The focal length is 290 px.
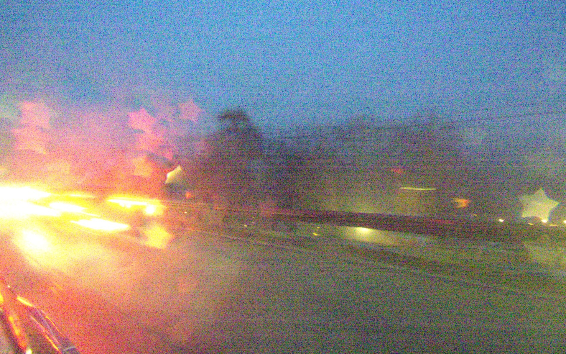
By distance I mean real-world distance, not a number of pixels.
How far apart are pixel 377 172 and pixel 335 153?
982 centimetres

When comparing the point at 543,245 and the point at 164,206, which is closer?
the point at 543,245

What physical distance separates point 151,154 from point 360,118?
139ft

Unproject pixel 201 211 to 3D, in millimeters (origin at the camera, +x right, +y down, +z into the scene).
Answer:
(-2526, 1135, 9649)

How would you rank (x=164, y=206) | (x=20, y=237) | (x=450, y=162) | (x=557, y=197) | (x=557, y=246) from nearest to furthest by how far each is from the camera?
(x=557, y=246) → (x=164, y=206) → (x=20, y=237) → (x=557, y=197) → (x=450, y=162)

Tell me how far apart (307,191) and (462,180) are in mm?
22144

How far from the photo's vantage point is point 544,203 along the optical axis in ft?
113

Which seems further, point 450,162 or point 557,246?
point 450,162

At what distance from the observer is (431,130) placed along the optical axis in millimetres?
46417

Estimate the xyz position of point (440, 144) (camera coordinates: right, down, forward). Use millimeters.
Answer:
(28079, -5201, 50924)

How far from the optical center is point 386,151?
55251mm

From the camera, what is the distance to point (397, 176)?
44852 millimetres

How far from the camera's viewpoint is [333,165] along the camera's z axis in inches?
1927

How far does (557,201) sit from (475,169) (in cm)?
1093

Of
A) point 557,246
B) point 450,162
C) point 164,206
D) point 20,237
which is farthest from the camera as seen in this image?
point 450,162

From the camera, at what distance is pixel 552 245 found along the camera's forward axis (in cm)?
414

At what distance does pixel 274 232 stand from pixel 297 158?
48.2 feet

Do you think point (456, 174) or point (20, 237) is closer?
point (20, 237)

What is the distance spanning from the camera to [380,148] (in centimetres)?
5766

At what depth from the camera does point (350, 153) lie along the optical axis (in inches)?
1999

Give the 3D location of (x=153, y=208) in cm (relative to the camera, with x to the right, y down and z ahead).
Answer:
(-258, 64, 605)

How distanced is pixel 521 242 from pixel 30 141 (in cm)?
669

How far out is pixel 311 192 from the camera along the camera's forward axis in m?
46.4
